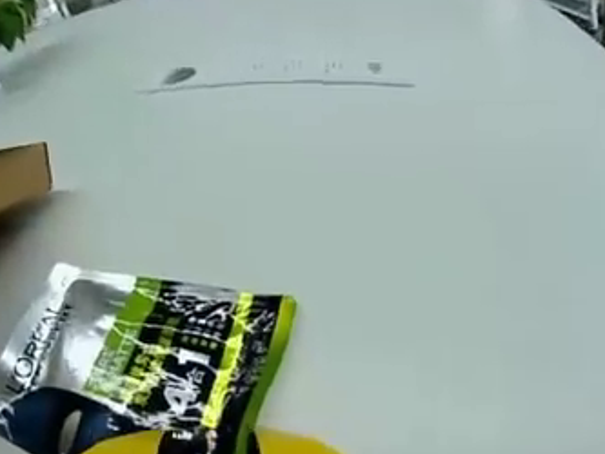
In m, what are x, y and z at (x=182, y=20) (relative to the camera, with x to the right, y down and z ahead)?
(-0.179, -0.353, 0.557)

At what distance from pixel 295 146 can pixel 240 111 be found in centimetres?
7.5

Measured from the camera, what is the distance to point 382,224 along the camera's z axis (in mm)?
228

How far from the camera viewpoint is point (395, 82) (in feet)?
1.132

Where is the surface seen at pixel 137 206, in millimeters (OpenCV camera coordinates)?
(-115, -16, 252)

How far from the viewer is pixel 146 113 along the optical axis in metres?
0.342

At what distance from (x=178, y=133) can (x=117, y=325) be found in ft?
0.604

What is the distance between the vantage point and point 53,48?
629mm

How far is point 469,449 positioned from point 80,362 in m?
0.202

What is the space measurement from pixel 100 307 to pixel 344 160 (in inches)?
7.38

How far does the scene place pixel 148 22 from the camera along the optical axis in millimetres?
592

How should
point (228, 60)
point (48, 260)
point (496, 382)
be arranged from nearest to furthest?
point (496, 382), point (48, 260), point (228, 60)

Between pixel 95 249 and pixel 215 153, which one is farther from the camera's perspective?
pixel 215 153

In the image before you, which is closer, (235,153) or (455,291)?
(455,291)

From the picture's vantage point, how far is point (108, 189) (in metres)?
0.268

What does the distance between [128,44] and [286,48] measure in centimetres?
28.6

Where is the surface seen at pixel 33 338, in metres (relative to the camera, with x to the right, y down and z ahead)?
(-0.157, 0.066, 0.179)

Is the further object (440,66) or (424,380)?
(440,66)

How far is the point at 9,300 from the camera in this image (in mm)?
201

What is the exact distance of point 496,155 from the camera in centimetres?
26.9

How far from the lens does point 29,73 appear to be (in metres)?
0.540

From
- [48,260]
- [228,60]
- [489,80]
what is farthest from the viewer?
[228,60]

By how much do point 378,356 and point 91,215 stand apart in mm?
218
